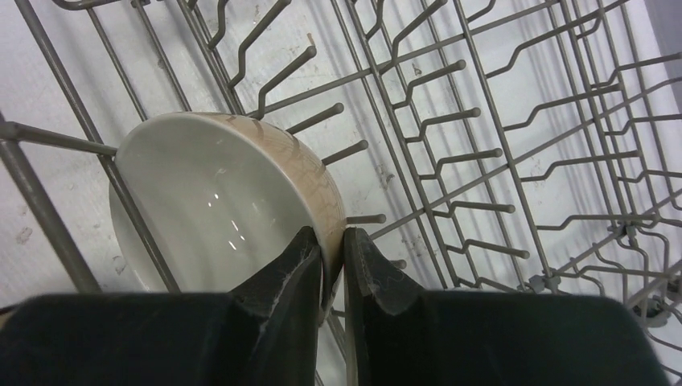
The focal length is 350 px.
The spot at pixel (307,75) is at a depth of 27 cm.
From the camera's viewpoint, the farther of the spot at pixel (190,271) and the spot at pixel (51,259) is the spot at pixel (51,259).
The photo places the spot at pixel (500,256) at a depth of 33 cm.
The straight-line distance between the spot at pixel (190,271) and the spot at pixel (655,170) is 46 cm.
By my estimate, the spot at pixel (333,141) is 28 cm from the camera.
